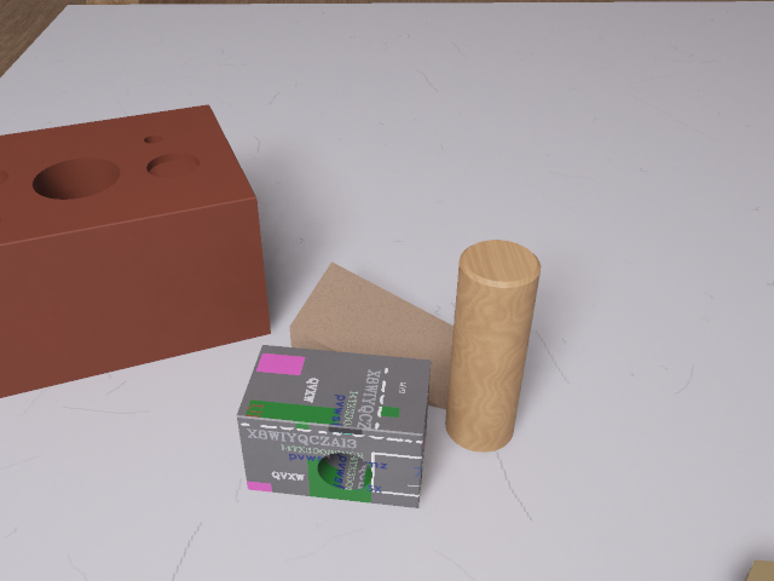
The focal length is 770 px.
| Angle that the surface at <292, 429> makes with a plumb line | 1° |
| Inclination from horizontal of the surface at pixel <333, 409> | 0° |
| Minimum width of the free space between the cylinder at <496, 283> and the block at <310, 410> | 0.3 inches |
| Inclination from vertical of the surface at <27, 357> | 0° |
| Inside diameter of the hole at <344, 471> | 0.8 inches |
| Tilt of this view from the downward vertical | 53° |
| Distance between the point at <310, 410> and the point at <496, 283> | 3.0 inches |
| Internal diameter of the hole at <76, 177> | 1.4 inches |
